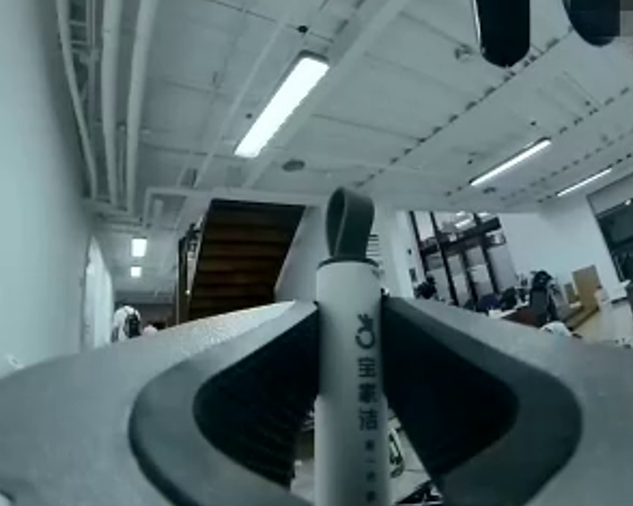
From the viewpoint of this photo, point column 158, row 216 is 3.99 m away.
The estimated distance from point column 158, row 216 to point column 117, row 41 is 2.97 m.
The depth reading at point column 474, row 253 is 5.51 m.
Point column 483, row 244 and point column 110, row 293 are 6.06 m apart.
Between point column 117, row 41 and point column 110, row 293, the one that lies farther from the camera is point column 110, row 293.
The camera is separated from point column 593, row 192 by 5.04 m.
